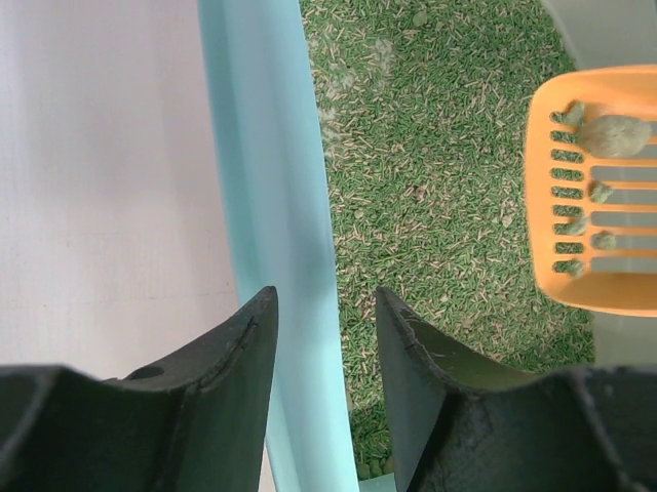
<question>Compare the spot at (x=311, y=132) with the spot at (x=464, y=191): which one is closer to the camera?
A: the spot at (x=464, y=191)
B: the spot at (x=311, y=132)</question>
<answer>B</answer>
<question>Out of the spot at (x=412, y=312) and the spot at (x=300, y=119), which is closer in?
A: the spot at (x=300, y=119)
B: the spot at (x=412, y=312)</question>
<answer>B</answer>
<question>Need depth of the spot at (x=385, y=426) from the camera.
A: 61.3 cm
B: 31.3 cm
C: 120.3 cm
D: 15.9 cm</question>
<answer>B</answer>
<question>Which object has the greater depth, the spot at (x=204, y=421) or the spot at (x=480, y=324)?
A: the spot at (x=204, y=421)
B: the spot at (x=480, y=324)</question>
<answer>B</answer>
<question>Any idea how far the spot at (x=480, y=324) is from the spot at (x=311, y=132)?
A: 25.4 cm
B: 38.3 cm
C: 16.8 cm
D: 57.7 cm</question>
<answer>A</answer>
